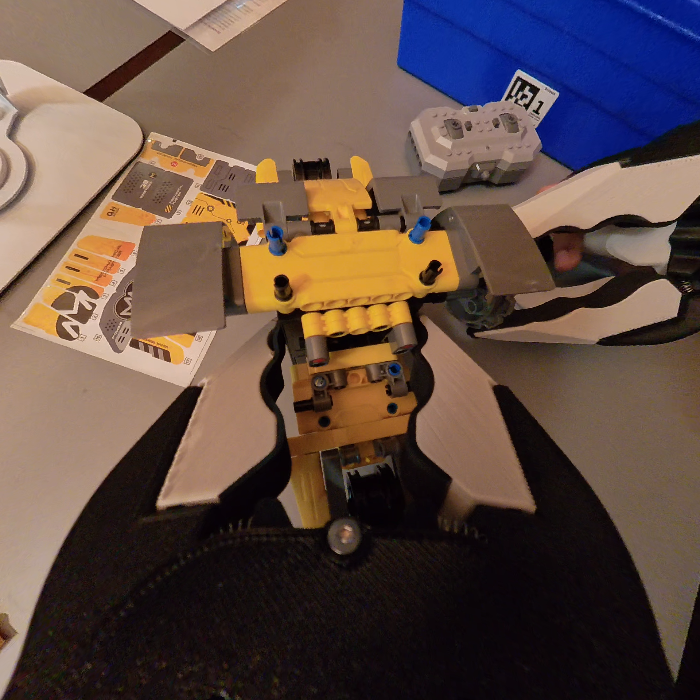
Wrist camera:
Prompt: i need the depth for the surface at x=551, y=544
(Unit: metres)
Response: That's 0.055 metres.

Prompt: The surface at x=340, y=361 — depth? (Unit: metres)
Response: That's 0.117 metres.

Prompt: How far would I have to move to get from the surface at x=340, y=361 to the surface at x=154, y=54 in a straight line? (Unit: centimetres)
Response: My estimate is 37.3 centimetres.

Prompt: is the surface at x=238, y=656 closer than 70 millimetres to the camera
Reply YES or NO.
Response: YES

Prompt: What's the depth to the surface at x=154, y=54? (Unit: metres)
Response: Looks like 0.278 metres.

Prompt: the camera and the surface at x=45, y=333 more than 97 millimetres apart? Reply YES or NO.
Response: YES

